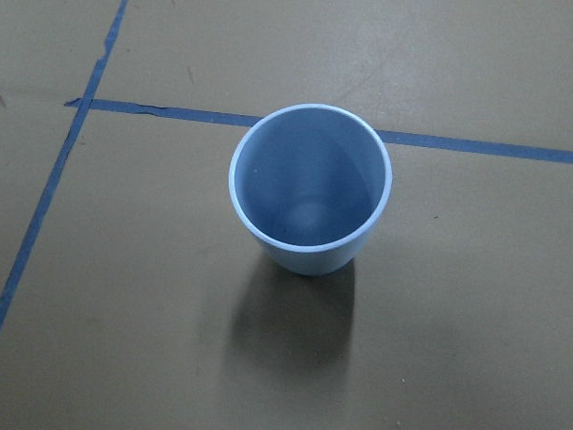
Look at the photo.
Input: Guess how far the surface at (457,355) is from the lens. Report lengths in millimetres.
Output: 273 mm
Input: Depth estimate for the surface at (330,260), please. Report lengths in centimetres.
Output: 22.7 cm
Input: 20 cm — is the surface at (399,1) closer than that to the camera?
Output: No
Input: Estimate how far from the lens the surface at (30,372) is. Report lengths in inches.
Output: 11.4 in
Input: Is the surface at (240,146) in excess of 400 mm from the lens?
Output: No
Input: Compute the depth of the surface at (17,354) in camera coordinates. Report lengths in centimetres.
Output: 29.4 cm
